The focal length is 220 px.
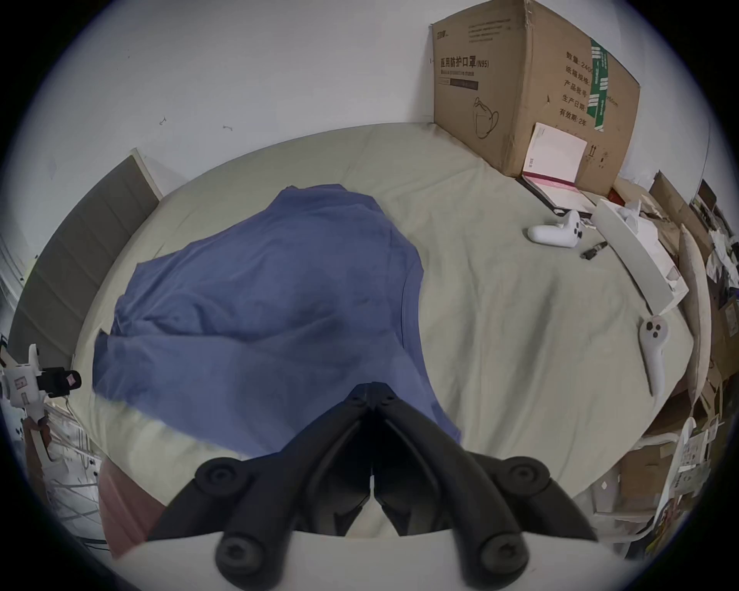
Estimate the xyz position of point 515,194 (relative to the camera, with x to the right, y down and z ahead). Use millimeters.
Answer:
(307, -215, 362)

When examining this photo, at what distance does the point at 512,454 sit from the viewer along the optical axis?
13.4cm

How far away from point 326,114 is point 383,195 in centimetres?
71.1

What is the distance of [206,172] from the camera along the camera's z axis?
75.9 centimetres

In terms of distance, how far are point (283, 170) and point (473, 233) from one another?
1.719ft

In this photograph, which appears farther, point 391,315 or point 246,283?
point 246,283

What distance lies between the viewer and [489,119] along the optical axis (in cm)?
39.4

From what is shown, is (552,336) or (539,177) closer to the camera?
(552,336)

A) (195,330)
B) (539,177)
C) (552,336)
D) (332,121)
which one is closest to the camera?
(552,336)

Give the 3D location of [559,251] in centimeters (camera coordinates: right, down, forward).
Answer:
(31.2, -7.4, 26.6)

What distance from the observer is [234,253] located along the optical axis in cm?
30.5

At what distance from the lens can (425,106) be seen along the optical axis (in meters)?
0.702

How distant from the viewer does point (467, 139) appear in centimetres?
53.8

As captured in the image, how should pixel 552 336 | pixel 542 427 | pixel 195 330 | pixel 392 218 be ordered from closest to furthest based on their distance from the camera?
pixel 542 427 < pixel 552 336 < pixel 195 330 < pixel 392 218

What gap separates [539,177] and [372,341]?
1.917 ft

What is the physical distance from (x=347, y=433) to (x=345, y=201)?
32.5 cm

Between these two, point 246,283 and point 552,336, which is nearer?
point 552,336

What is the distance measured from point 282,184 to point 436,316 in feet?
1.530

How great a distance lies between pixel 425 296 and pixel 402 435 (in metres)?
0.190

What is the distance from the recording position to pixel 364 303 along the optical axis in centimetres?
23.8

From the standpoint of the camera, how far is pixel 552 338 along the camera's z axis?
19.1cm

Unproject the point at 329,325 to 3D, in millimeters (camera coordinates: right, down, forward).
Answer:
(-42, 31, 224)

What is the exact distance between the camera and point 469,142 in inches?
20.97
